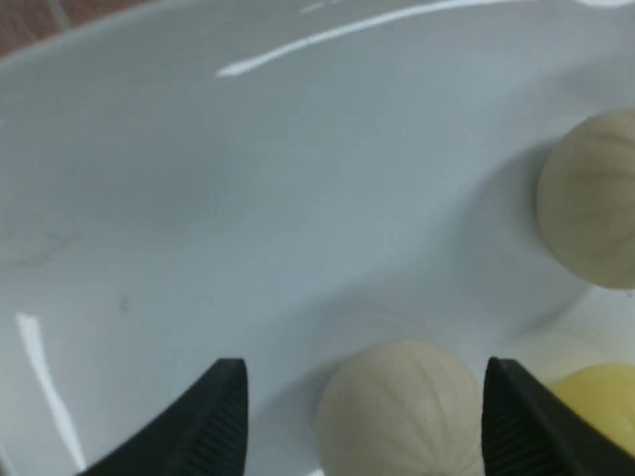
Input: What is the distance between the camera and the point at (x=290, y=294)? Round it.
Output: 18 cm
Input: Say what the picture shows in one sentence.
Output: A gripper's two black fingers are over a shiny pale surface holding two cream rounded objects and something yellow.
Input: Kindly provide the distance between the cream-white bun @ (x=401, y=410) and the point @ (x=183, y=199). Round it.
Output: 8 cm
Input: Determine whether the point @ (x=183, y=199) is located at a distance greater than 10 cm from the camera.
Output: yes
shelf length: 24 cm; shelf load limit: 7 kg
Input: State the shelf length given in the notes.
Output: 24 cm
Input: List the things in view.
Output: Two cream rounded objects, a yellow object, a glossy pale surface, black gripper fingers
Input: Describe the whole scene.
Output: Two cream-coloured, rounded objects with faint creases rest on a glossy, pale blue-grey surface with a curved edge. Part of a yellow object shows at the lower right, and two black gripper fingers reach in from the bottom. A bit of reddish-brown is visible in the top left corner.
